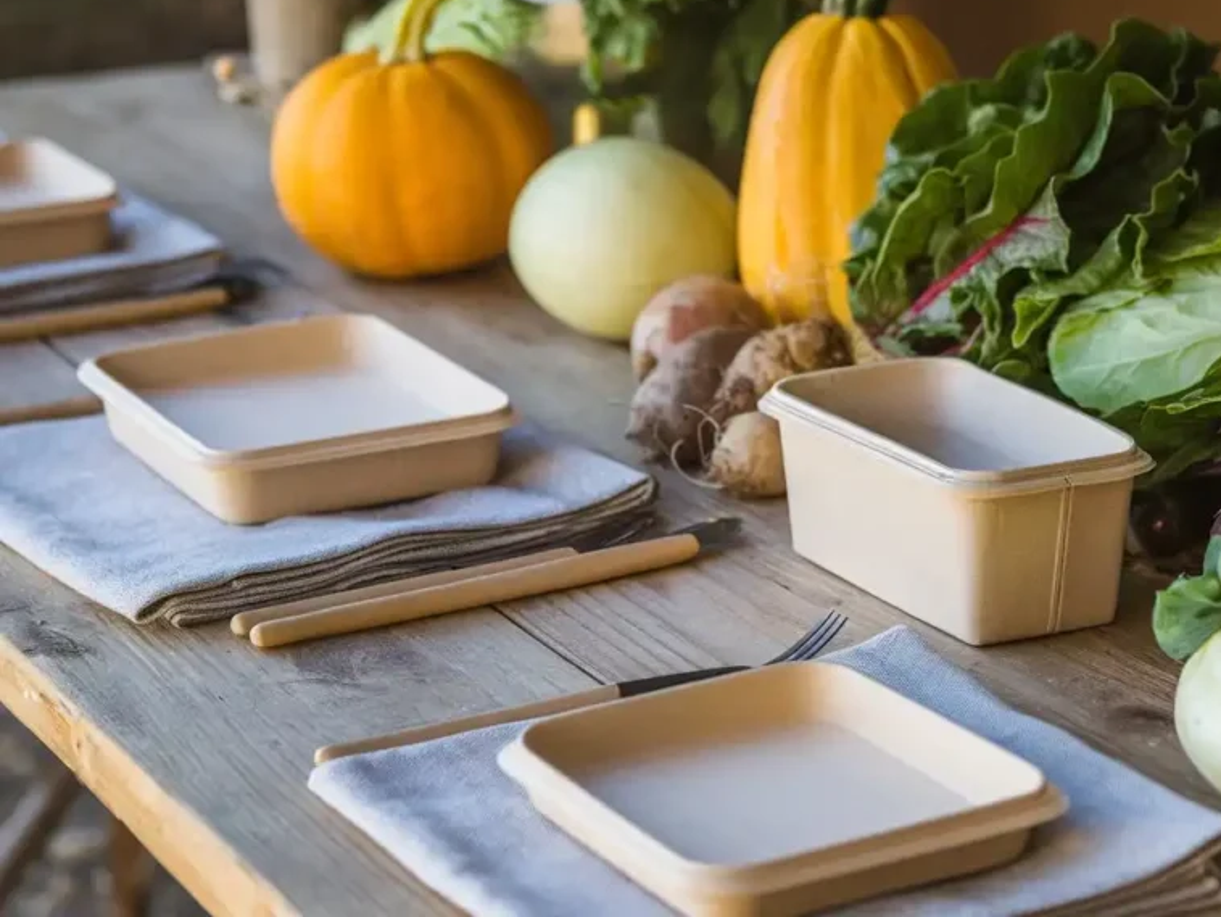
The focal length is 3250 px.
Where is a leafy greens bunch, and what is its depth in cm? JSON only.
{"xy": [1125, 219], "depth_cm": 126.4}
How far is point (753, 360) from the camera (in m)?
1.342
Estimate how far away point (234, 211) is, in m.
1.792
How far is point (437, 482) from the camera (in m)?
1.310
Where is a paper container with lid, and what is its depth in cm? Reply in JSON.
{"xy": [300, 418], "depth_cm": 136.0}
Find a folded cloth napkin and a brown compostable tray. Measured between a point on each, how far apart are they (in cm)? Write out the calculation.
Folded cloth napkin: pixel (1060, 858), depth ≈ 102.3 cm
Brown compostable tray: pixel (780, 792), depth ≈ 105.2 cm
Offset in the image plane ≈ 9.0 cm
Depth offset = 105.2 − 102.3 = 2.9 cm
Distance = √(offset in the image plane² + depth offset²) = √(9.0² + 2.9²) = 9.5 cm
